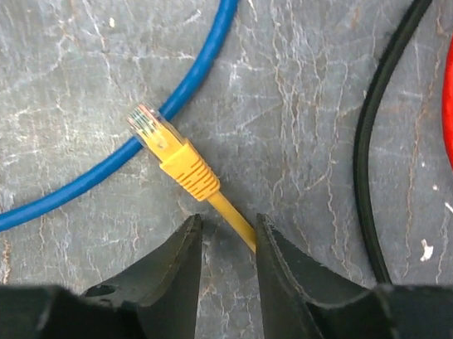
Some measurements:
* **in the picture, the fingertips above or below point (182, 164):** below
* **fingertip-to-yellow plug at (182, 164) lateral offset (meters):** left 0.016
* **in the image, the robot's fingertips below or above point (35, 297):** above
